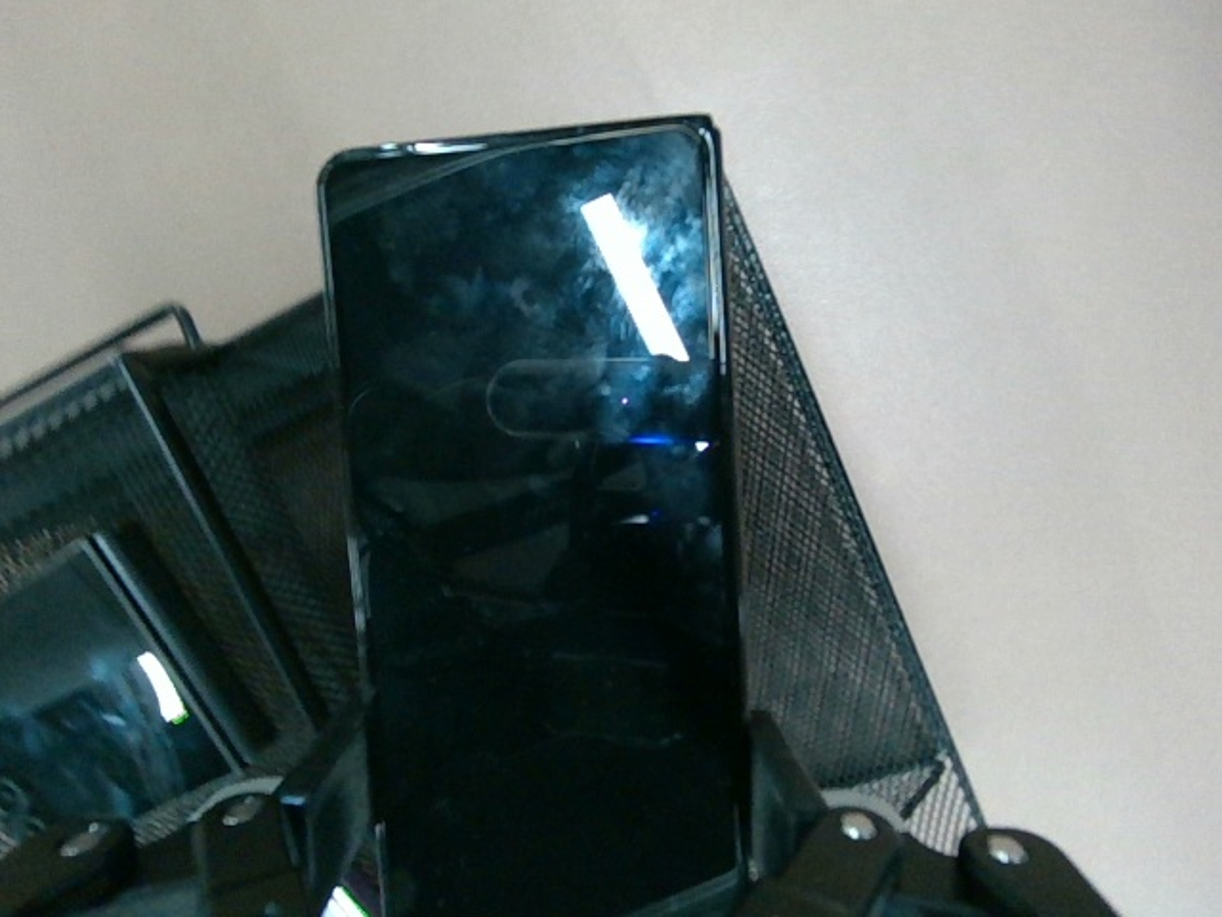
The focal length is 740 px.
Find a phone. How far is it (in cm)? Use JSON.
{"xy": [524, 281], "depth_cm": 11.9}
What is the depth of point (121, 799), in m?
0.20
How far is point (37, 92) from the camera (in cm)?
31.3
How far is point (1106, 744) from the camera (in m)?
0.30
